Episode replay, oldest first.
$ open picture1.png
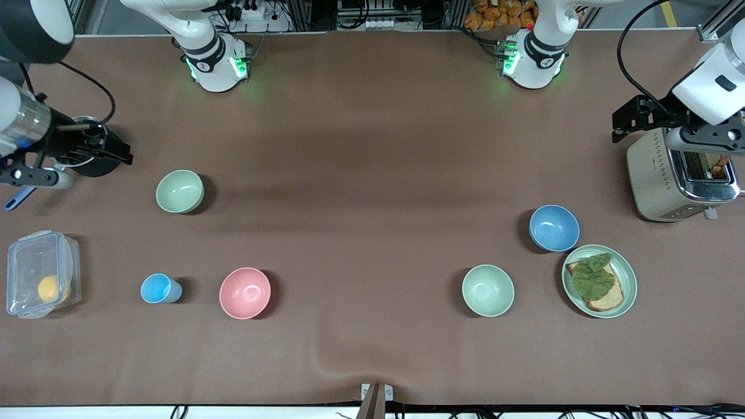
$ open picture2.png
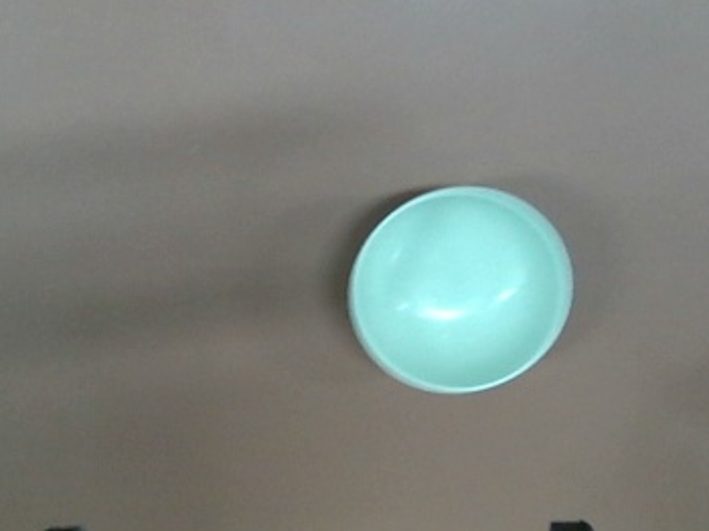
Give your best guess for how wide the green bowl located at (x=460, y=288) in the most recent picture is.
Width-wise, the green bowl located at (x=460, y=288) in the most recent picture comes in at 14.4 cm.

